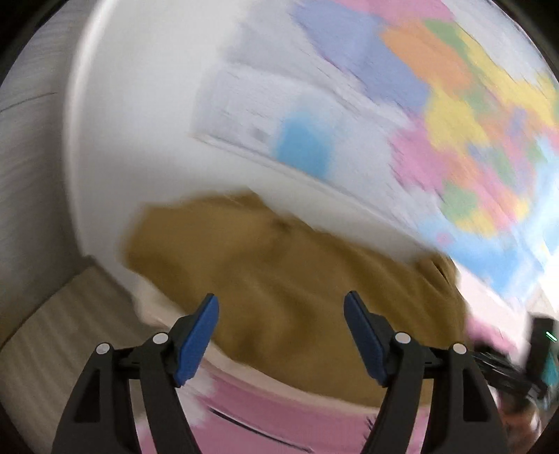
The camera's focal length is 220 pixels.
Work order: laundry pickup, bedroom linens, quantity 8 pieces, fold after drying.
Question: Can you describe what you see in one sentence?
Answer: A crumpled brown cloth lies on a pink-covered surface by a white wall with a colourful map-like poster, with black gripper fingers in the foreground.

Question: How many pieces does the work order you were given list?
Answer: 8 pieces

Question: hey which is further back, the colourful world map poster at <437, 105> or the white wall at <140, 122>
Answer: The white wall

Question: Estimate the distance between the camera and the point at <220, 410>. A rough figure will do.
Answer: 0.18 m

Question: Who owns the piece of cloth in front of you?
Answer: I can't tell from the photo who owns it.

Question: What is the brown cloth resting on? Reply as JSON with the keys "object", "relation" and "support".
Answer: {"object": "brown cloth", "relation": "on", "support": "pink-covered surface"}

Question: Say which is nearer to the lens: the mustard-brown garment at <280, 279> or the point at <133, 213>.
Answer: The mustard-brown garment at <280, 279>

